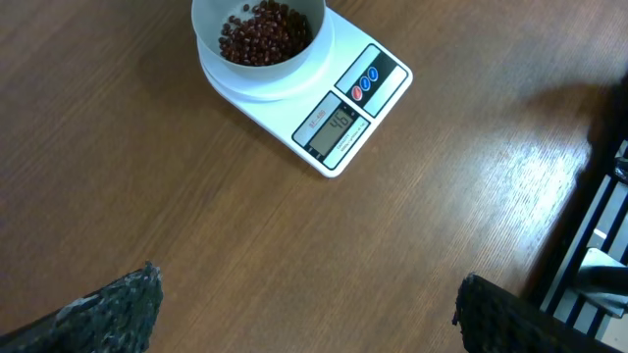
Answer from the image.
Query: With 10 cm more along my pointing direction, would I still be short of the display at (339, 123)?
Result: yes
Query: How far should I advance the hand so its fingertips are level with the scale at (321, 108)? I need it in cm. Round it. Just the number.
Result: 26
Query: So is the display at (339, 123) left of the fingers, or right of them?
Result: right
